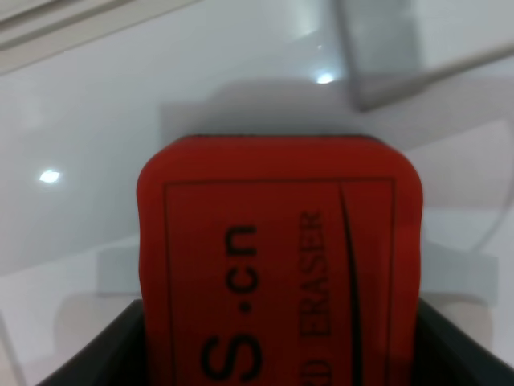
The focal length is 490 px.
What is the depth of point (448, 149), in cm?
10.9
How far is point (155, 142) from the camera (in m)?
0.109
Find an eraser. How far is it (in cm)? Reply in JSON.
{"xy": [276, 242], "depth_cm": 8.7}
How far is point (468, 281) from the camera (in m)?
0.115
